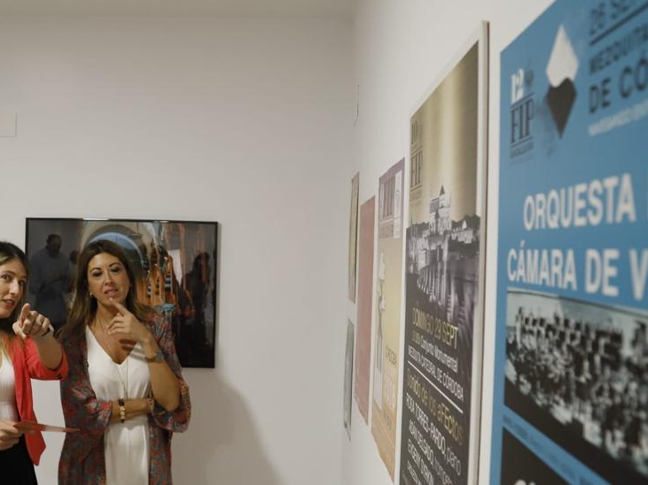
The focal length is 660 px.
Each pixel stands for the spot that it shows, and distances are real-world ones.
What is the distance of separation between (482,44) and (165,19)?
2960 millimetres

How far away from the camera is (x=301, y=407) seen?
3.43m

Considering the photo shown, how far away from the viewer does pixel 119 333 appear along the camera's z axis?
2.73m

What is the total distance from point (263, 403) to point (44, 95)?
6.57 feet

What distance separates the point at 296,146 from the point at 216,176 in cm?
45

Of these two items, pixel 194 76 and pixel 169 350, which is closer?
pixel 169 350

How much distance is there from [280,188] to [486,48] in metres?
2.66

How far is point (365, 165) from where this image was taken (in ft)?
7.96

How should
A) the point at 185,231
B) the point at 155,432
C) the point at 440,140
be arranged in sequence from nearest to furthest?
the point at 440,140 → the point at 155,432 → the point at 185,231

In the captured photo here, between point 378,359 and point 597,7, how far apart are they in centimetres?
138

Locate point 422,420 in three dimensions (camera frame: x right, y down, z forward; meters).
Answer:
(0.17, 0.30, 1.13)

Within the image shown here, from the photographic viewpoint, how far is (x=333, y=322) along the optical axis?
11.3 ft

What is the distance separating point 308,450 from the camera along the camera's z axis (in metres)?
3.43

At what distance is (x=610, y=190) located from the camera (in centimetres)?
46

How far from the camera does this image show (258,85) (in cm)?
342

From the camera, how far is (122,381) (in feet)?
8.96

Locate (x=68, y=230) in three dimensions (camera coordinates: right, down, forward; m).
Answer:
(-1.33, -0.06, 3.33)

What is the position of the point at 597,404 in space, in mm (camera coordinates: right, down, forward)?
(192, 115, 480)

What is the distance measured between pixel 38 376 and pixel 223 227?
1245 millimetres

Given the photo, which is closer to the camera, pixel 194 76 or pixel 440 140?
pixel 440 140

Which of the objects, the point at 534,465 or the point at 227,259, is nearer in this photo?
the point at 534,465

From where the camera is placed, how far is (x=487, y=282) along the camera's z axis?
0.78 meters

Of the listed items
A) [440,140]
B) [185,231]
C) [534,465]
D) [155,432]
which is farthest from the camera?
[185,231]
